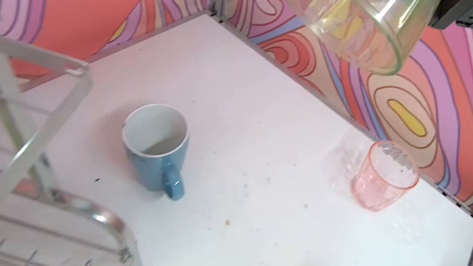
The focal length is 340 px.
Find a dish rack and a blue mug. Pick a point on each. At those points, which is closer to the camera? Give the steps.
Dish rack: at (36, 261), depth: about 40.1 cm
Blue mug: at (156, 125), depth: about 47.9 cm
Depths: 40.1 < 47.9
Closer: dish rack
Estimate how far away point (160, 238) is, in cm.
45.2
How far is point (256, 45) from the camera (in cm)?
85.1
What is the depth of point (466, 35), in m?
0.534
